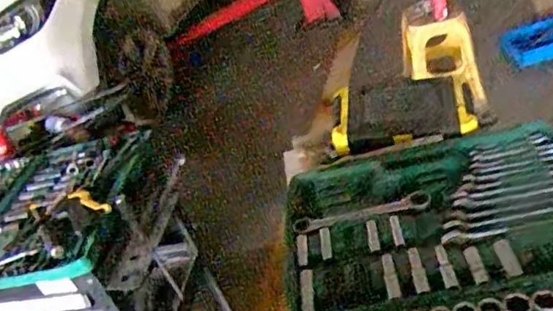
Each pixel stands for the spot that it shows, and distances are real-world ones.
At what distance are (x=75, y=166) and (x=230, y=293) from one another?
641 millimetres

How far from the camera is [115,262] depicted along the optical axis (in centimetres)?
111.7

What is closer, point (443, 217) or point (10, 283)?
point (443, 217)

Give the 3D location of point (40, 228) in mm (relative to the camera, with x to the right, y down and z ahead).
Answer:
(-481, 149, 1079)

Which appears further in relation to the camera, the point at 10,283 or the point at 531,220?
the point at 10,283

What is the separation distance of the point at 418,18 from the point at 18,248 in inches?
74.10

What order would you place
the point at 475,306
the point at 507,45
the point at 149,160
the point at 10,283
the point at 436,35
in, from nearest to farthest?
1. the point at 475,306
2. the point at 10,283
3. the point at 149,160
4. the point at 436,35
5. the point at 507,45

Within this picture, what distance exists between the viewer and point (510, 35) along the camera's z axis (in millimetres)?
2590

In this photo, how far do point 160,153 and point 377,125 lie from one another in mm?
480

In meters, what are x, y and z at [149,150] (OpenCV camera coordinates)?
(-0.279, -0.010, 1.165)

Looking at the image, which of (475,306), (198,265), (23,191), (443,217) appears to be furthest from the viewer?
(198,265)

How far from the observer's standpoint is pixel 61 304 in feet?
3.620

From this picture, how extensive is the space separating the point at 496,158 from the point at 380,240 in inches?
9.63

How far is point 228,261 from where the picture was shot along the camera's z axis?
1616 mm

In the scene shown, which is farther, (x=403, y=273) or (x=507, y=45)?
(x=507, y=45)

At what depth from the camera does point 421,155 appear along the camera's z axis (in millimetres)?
892

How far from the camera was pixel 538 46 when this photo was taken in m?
2.487

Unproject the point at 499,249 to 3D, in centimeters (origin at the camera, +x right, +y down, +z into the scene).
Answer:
(29.3, 12.4, 70.1)

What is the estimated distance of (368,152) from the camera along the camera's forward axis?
0.933m

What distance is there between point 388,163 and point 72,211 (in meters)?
0.658

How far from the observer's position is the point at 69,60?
2.391 metres

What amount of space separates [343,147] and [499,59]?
1952 millimetres

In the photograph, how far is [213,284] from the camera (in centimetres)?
161.1
